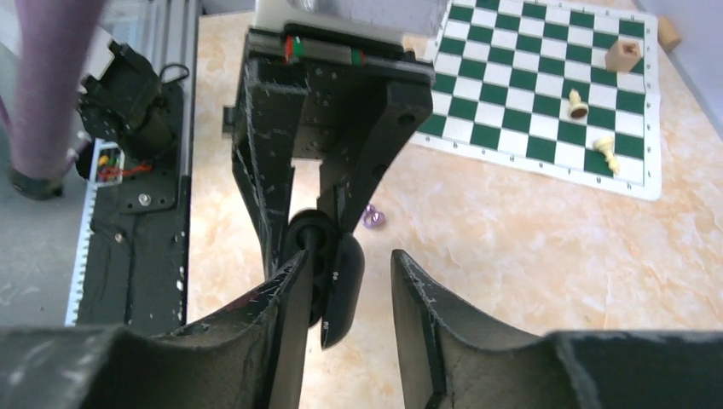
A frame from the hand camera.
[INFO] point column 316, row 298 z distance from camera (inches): 7.1
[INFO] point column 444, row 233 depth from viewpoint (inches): 17.4
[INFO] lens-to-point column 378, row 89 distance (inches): 6.0
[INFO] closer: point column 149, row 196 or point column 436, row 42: point column 149, row 196
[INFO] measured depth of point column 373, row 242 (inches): 17.3
